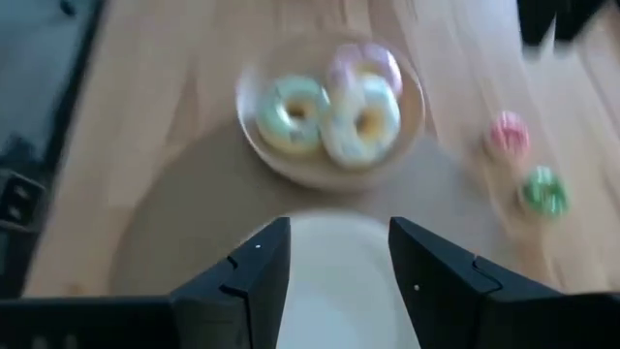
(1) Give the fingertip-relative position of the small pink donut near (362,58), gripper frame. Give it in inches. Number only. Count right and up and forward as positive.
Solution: [1.7, 2.1, 11.2]
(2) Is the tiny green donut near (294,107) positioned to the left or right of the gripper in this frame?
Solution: left
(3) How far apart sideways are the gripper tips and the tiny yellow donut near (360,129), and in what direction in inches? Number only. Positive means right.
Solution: 1.3
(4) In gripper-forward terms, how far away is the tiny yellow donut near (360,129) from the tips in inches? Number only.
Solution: 8.0
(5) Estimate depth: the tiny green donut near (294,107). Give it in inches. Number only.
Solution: 12.8
